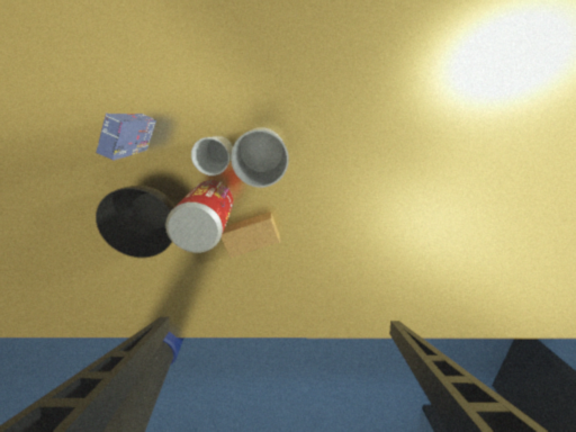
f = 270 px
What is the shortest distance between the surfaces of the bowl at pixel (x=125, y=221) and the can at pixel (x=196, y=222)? About 13mm
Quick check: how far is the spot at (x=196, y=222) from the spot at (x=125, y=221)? About 182mm
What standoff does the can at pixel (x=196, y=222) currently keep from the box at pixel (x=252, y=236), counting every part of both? About 17mm
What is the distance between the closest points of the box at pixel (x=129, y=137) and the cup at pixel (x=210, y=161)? About 73mm
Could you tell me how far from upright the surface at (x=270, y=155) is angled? About 90°
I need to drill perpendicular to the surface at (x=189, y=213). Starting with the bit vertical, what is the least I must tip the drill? About 1°
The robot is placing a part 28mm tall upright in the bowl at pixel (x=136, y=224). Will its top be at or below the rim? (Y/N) Y
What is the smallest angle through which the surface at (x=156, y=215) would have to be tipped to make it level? About 0°
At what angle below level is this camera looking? About 69°
